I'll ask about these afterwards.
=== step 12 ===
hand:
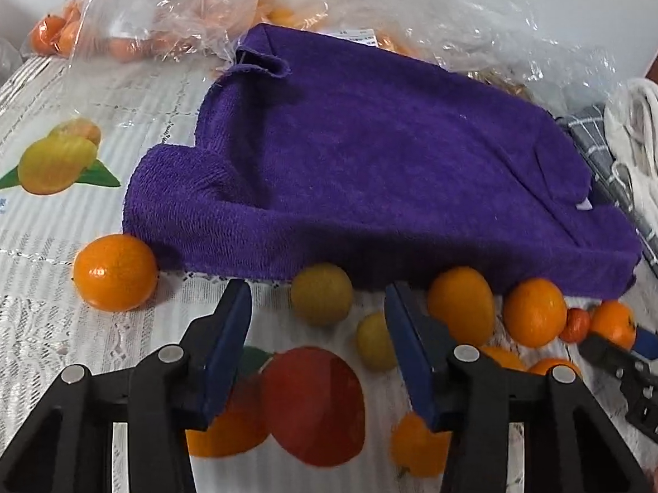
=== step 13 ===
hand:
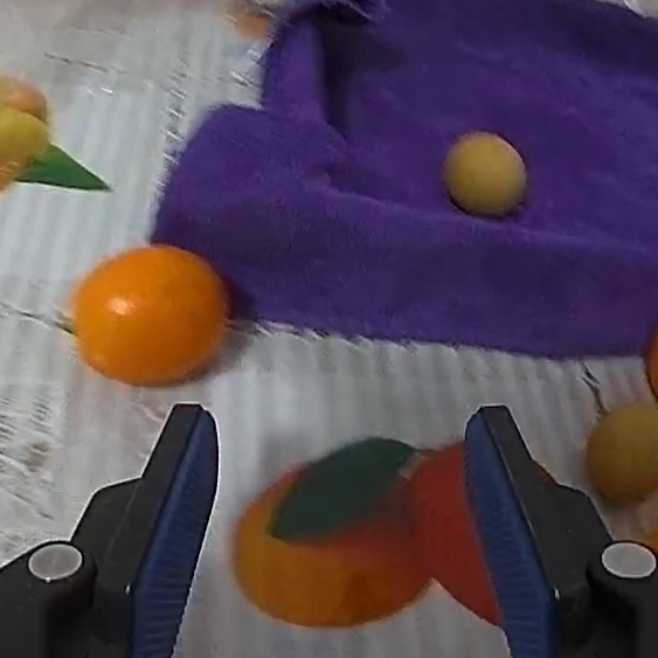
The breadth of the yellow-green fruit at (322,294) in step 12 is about 2.7 cm.
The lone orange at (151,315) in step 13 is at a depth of 15.3 cm.
